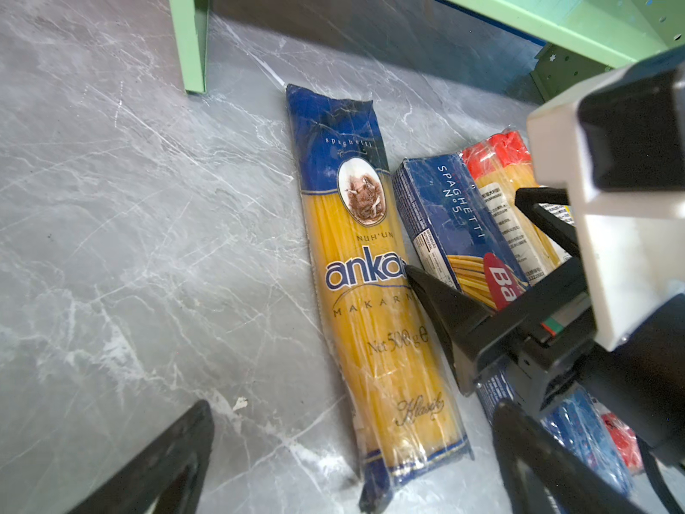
### If the gripper moved sideways into the navy-and-yellow pasta packet at (463, 250), which side of the gripper, right or left, would lead into the contact, as the camera sees it?
right

### Suppose a toy car drives from the navy-and-yellow pasta packet at (463, 250) straight to the photo's right side. Does it have to cross the middle of the photo?
no

